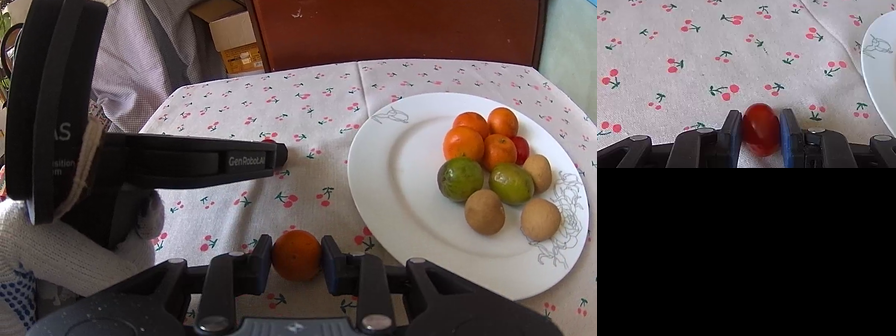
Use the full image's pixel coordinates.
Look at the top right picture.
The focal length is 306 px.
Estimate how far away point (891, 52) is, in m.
0.223
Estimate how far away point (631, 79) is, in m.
0.186
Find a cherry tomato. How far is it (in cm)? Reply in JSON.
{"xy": [761, 129], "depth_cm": 15.0}
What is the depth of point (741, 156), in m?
0.154
